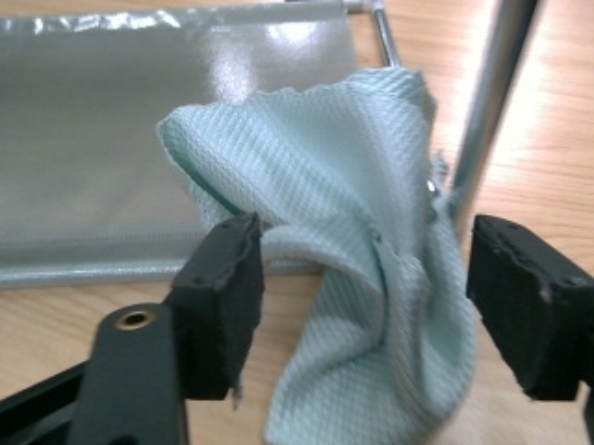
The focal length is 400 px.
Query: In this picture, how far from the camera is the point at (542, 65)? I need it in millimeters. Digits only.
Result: 269
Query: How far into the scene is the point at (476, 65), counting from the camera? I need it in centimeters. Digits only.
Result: 27.6
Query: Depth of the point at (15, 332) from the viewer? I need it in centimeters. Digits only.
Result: 17.8
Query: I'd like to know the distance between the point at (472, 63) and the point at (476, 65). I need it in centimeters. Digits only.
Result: 0.3
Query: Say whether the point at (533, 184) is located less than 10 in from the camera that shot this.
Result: Yes.
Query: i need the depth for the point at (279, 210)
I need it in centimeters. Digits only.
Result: 12.5
